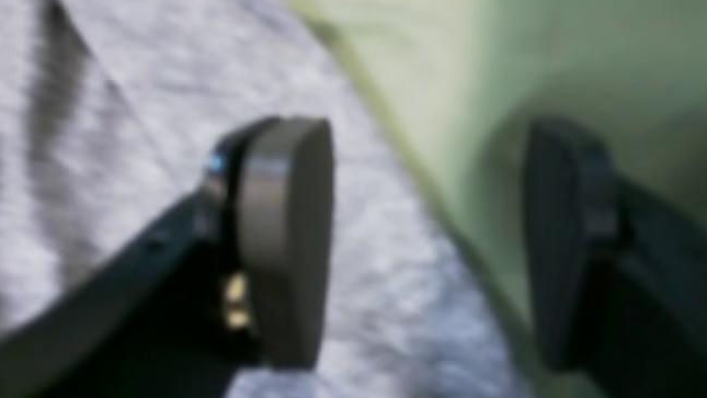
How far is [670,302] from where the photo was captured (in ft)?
0.214

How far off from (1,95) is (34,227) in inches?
1.87

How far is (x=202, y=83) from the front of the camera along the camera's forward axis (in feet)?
0.593

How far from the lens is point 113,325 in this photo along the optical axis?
0.068m

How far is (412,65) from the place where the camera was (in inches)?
6.34

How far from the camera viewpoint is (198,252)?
8.4cm

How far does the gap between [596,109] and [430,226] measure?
50mm

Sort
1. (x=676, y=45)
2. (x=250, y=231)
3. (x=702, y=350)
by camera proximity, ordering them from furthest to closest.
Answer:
1. (x=676, y=45)
2. (x=250, y=231)
3. (x=702, y=350)

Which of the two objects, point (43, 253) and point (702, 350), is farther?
point (43, 253)

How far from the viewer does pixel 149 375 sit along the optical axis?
0.240 ft

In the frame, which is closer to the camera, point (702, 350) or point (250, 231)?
point (702, 350)

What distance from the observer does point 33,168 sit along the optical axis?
19.6 centimetres

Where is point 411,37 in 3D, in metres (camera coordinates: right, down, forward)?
(0.016, -0.044, 0.163)

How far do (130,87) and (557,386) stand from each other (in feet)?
0.480

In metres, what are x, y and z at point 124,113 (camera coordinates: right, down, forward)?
(-0.068, -0.026, 0.190)

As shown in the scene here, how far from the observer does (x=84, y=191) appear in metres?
0.190

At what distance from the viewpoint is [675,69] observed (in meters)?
0.136

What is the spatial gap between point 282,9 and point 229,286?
108 mm

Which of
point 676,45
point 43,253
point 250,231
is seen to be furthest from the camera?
point 43,253

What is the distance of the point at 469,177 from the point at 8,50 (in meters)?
0.159

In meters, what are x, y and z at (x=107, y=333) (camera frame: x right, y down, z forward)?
(-0.025, 0.014, 0.066)

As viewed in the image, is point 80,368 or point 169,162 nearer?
point 80,368
